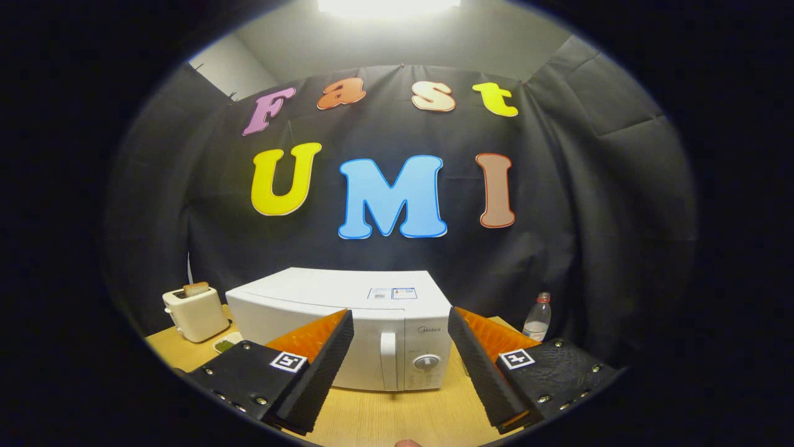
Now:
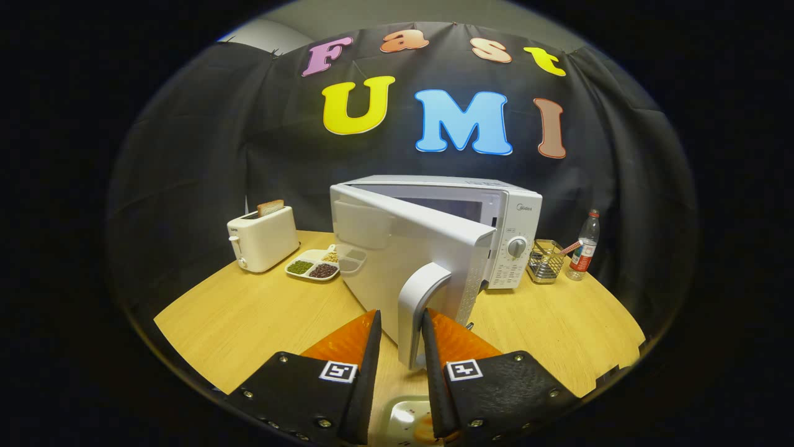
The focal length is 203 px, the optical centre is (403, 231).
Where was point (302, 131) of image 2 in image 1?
[232, 205]
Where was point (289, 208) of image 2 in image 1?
[214, 291]
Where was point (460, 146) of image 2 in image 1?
[386, 231]
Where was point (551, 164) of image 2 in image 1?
[498, 233]
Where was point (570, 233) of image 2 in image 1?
[522, 305]
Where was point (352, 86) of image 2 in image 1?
[280, 155]
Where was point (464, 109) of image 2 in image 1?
[391, 183]
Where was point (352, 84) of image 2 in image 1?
[281, 152]
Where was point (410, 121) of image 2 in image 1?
[334, 201]
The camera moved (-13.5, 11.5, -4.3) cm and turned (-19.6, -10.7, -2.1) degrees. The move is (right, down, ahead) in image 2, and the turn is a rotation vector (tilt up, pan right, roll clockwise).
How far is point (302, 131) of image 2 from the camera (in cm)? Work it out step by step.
In image 1: (232, 205)
Lens distortion: too large to triangulate
Depth by eye ≈ 68.7 cm
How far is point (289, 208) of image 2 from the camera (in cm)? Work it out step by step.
In image 1: (214, 291)
Lens distortion: too large to triangulate
Depth by eye ≈ 56.4 cm
